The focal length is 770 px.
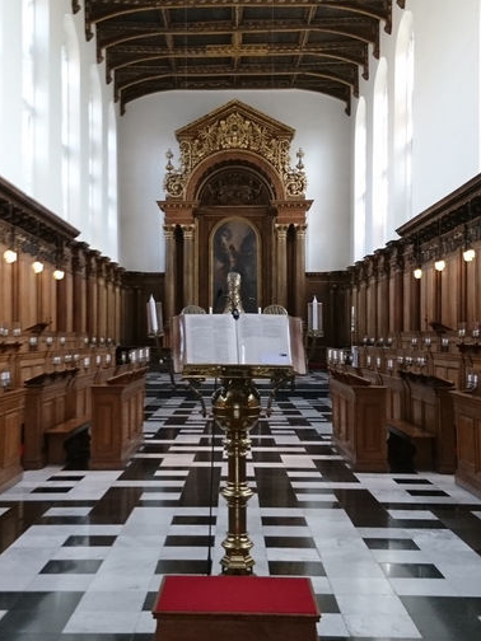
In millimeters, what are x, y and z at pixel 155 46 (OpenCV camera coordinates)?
(-2777, -8981, 25122)

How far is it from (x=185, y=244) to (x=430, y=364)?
14486 millimetres

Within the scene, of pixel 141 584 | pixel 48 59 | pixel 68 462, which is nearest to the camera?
pixel 141 584

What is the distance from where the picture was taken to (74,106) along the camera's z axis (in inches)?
799

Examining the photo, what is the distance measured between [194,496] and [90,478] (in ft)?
5.20

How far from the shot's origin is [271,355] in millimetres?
4296

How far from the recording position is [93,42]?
22640 mm

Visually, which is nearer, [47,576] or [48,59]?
[47,576]

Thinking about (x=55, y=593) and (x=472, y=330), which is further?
(x=472, y=330)

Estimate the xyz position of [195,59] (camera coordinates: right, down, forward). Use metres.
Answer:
(-1.55, -8.92, 26.22)

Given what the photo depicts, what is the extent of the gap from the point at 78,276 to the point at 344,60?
1154 centimetres

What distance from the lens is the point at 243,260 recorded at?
1098 inches

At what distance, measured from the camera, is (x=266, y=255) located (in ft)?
91.6

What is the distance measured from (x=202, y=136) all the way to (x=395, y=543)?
22259 mm

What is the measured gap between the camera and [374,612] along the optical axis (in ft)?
15.7

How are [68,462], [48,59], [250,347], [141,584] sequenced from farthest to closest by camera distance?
1. [48,59]
2. [68,462]
3. [141,584]
4. [250,347]

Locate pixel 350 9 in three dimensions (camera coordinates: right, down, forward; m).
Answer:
(3.02, -8.58, 21.36)

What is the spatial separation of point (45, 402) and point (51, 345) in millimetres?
6947

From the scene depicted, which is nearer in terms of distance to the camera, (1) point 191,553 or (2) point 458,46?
(1) point 191,553

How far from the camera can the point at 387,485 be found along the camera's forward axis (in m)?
8.82

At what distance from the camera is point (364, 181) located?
2600cm

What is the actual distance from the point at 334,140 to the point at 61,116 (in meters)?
12.8

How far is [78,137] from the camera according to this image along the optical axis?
812 inches
